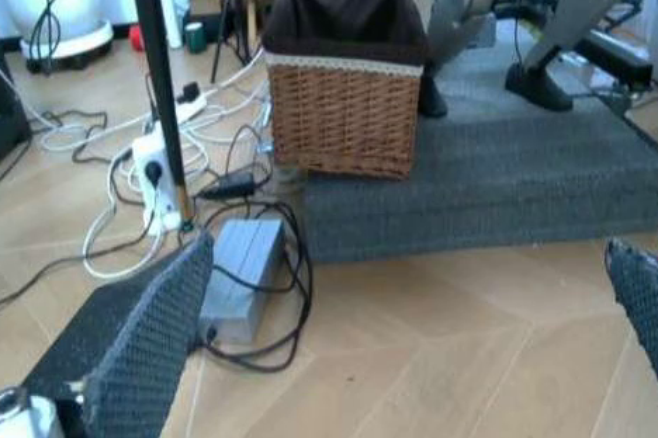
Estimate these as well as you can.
the wicker basket at column 343, row 111 measured length: 0.289 metres
distance from the wicker basket at column 343, row 111 to the grey power brick at column 249, row 244: 0.289 metres
